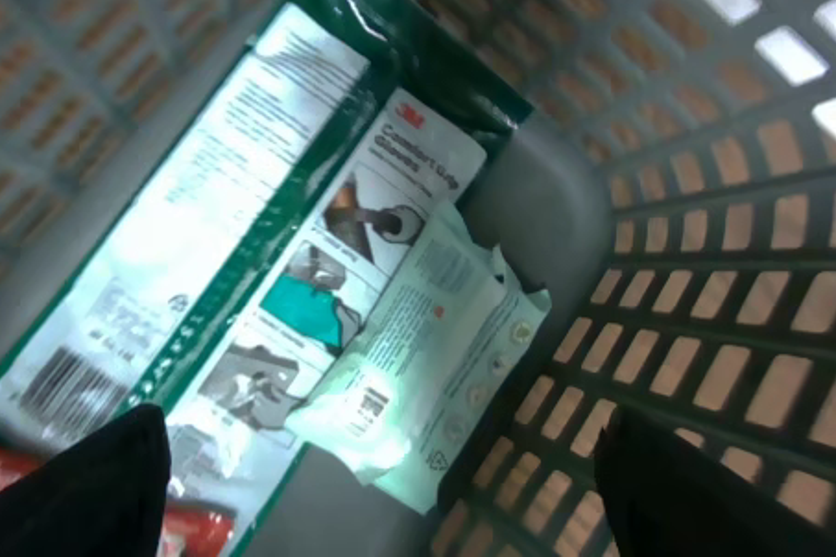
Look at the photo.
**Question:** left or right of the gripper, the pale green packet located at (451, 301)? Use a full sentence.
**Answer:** In the photo, the pale green packet located at (451, 301) is found to the right of the gripper.

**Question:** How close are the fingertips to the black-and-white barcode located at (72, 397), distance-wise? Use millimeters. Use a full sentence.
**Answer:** Right now, the black-and-white barcode located at (72, 397) is 220 mm from the gripper tips.

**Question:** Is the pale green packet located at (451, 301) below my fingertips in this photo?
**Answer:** No.

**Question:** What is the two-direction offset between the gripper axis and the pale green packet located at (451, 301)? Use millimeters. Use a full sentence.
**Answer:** To line the gripper up with the pale green packet located at (451, 301) in its own frame, it should move 35 mm right and 88 mm down.

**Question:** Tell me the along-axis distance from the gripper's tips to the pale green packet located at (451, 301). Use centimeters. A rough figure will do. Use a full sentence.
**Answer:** Counting only the direction the gripper points, the pale green packet located at (451, 301) is ahead of the jaw tips by 17 cm.

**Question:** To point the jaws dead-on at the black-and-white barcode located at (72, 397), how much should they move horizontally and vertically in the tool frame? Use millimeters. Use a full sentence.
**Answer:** Aligning the claw with the black-and-white barcode located at (72, 397) in the tool frame takes 135 mm left and 112 mm down.

